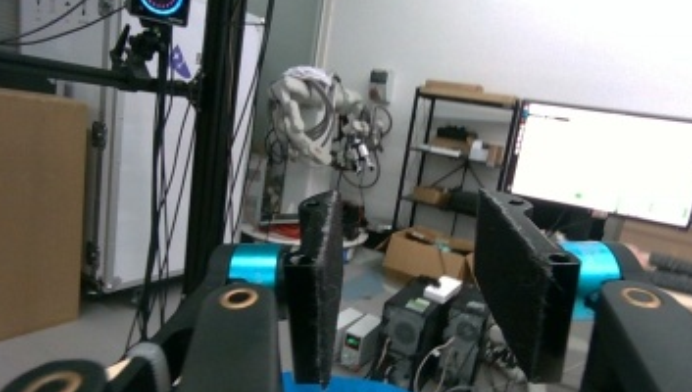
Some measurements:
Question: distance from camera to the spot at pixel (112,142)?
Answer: 169.7 centimetres

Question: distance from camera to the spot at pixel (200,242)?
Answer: 134.5 centimetres

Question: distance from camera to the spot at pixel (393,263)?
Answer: 262.7 centimetres

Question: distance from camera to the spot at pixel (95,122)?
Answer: 172.9 centimetres

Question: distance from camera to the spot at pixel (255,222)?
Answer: 293.6 centimetres

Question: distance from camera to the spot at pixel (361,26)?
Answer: 352.3 centimetres

